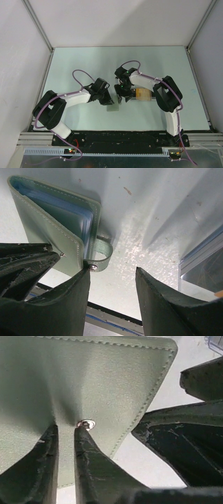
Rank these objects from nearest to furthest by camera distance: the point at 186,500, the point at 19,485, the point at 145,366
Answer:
the point at 186,500 < the point at 19,485 < the point at 145,366

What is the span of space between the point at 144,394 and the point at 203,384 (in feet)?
0.188

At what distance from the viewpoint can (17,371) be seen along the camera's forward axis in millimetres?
116

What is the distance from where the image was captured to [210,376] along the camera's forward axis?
0.596 ft

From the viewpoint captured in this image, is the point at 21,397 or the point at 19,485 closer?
the point at 19,485

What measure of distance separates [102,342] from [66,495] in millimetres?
142

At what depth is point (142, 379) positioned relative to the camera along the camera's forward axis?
13.8cm

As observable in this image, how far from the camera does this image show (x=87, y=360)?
0.122 m

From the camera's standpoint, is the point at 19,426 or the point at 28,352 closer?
the point at 28,352

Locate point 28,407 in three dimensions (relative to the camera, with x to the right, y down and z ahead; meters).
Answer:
(-0.036, -0.005, 0.130)

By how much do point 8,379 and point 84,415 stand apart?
0.132 ft

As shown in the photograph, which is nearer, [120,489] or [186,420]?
[120,489]

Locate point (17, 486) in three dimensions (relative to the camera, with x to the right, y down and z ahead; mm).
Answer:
(-24, 17, 78)

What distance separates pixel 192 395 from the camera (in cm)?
19.7

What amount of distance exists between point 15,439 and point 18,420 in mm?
12

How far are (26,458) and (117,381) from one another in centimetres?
5.4

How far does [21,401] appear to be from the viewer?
0.126 meters

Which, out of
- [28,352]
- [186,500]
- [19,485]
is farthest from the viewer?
[28,352]

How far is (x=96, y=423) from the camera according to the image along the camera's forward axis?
0.493 feet

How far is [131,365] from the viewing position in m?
0.130

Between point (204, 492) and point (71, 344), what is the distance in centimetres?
9.0

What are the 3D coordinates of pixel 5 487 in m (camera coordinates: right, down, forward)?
(-0.027, 0.017, 0.077)

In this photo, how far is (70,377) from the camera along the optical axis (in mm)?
125
